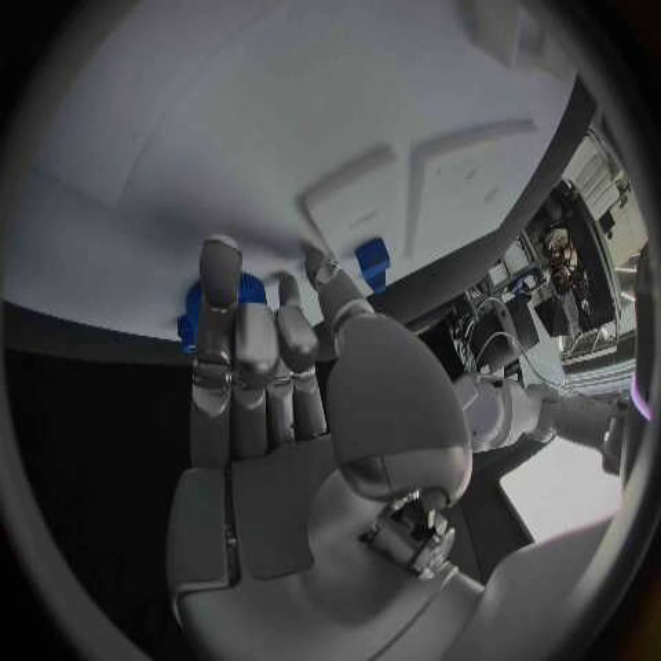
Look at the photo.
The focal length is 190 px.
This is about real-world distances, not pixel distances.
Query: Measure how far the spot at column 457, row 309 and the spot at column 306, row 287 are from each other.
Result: It's about 1.504 m.
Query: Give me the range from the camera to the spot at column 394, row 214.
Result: Approximately 0.114 m.
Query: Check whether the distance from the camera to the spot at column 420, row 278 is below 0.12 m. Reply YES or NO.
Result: NO.
